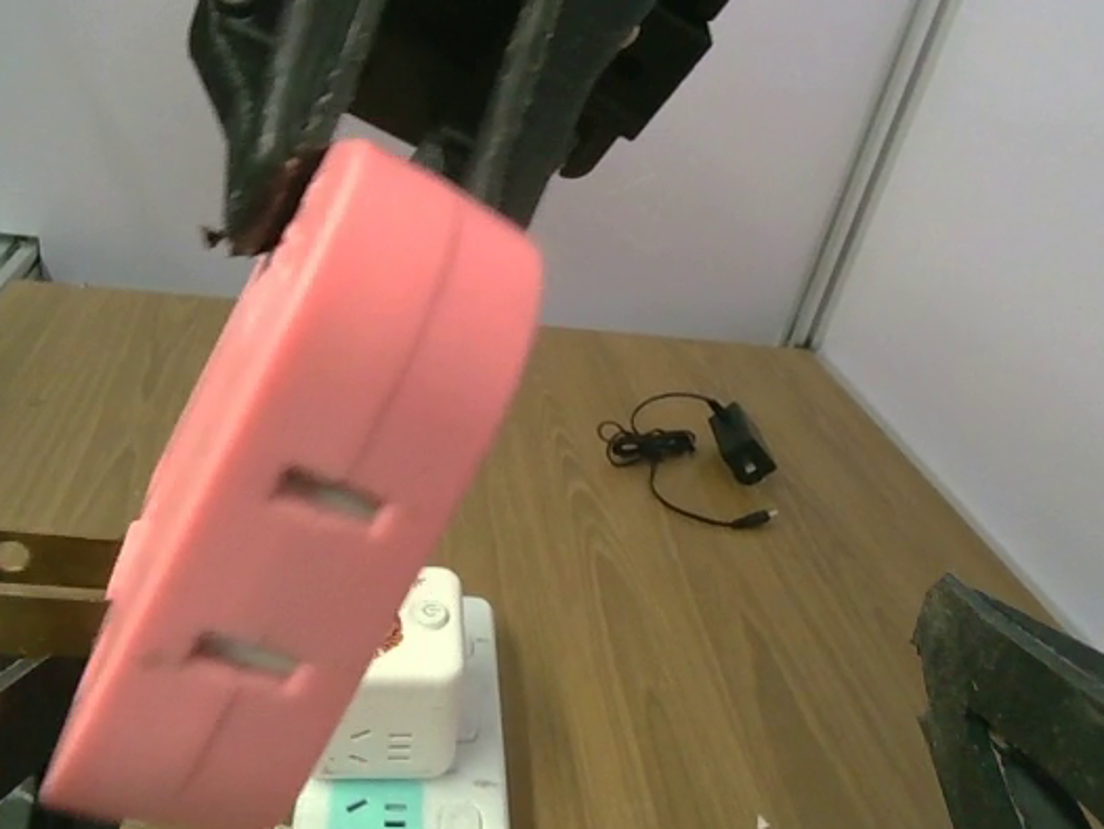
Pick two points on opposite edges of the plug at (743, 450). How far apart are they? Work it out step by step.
Real size ≈ 5.8 cm
Endpoints: (720, 408), (760, 480)
Size in pixels = √((760 − 720)² + (480 − 408)²) = 82 px
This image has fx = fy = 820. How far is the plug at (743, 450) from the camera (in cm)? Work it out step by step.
Depth = focal length × real size / size in pixels = 820 × 5.8 / 82 = 58.0 cm
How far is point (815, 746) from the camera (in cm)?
39.7
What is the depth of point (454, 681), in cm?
28.4
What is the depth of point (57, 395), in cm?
52.1
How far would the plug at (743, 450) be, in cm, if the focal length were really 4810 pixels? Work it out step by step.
Depth = focal length × real size / size in pixels = 4810 × 5.8 / 82 = 340.2 cm
